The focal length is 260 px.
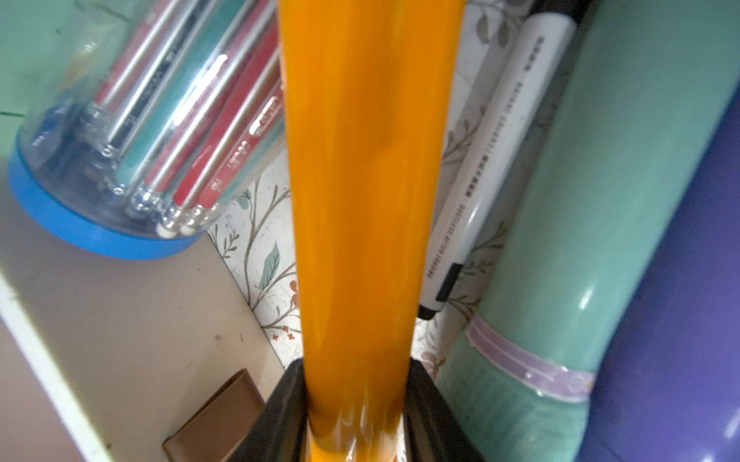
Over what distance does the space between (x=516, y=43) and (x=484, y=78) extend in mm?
14

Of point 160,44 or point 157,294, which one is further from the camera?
point 157,294

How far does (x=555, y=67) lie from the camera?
0.285 feet

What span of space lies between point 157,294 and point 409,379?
0.115m

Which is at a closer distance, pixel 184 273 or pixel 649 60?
pixel 649 60

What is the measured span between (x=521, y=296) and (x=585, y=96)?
0.182 feet

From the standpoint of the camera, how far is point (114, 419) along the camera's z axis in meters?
0.089

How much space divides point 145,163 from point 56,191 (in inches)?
1.03

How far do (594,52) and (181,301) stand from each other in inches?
7.01

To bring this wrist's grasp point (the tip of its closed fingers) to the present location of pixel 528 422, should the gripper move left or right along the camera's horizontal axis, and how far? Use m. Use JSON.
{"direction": "right", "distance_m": 0.048}

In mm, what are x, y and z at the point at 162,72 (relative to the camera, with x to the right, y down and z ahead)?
(-64, -47, 84)

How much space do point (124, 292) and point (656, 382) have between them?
0.609ft

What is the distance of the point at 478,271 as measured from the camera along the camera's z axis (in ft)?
0.366

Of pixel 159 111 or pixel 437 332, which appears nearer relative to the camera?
pixel 159 111

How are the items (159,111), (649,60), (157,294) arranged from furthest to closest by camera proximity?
(157,294), (159,111), (649,60)

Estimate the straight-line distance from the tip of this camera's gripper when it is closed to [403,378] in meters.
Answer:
0.028

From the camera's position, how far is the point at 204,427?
0.105 m

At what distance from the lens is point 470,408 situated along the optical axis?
8.4cm

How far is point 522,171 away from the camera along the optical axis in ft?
0.328

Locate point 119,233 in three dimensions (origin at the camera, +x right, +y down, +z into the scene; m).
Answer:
(-0.086, 0.002, 0.093)

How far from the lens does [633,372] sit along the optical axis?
0.254ft

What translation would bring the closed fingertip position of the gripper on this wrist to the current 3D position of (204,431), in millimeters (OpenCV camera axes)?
(-63, 27, 10)

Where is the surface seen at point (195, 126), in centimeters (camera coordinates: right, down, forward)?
(-5.4, -3.1, 8.5)

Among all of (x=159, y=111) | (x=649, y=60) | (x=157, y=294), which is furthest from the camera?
(x=157, y=294)

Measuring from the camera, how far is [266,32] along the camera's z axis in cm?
7.5

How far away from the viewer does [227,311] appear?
142 mm

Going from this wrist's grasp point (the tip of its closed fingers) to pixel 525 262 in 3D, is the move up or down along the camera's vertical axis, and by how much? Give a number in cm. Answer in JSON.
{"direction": "up", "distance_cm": 4.0}
